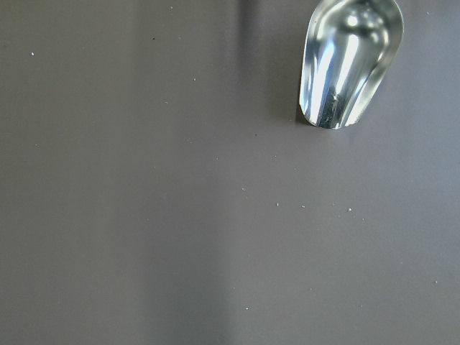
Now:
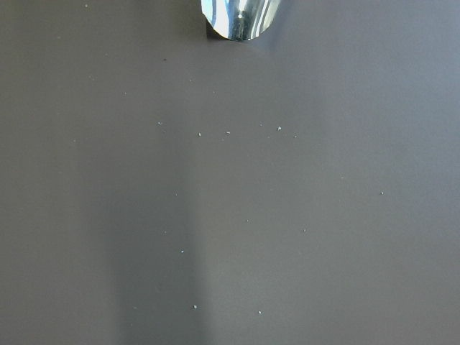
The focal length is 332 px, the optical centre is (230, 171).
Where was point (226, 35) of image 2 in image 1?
[314, 123]
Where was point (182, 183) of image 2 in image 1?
[256, 246]
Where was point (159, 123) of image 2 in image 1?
[243, 189]
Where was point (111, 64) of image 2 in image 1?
[208, 132]
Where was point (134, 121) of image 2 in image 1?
[220, 184]
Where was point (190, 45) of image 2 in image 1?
[279, 126]
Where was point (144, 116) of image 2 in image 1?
[230, 181]
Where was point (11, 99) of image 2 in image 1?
[116, 149]
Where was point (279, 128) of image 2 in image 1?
[350, 209]
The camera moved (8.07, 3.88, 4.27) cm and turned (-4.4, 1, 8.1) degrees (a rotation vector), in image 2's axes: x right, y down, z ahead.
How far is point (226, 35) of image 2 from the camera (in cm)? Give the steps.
Same point in image 1: (314, 123)
Lens distortion: small
With the camera's turn undone = (314, 123) rotated by (4.4, -1, -8.1) degrees = (300, 86)
Shift in x = 300 - 226 = 74 px
Pixels from centre = 300 - 230 = 70 px
Depth = (focal length × move right - pixels from centre × move ahead) / shift = (332 × 8.07 - 70 × 4.27) / 74 = (2679.24 - 298.9) / 74 = 2380.34 / 74 = 32.2 cm
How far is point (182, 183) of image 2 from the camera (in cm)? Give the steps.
Same point in image 1: (256, 246)
Lens distortion: small
With the camera's turn undone = (256, 246) rotated by (4.4, -1, -8.1) degrees = (258, 216)
Shift in x = 258 - 182 = 76 px
Pixels from centre = 258 - 230 = 28 px
Depth = (focal length × move right - pixels from centre × move ahead) / shift = (332 × 8.07 - 28 × 4.27) / 76 = (2679.24 - 119.56) / 76 = 2559.68 / 76 = 33.7 cm
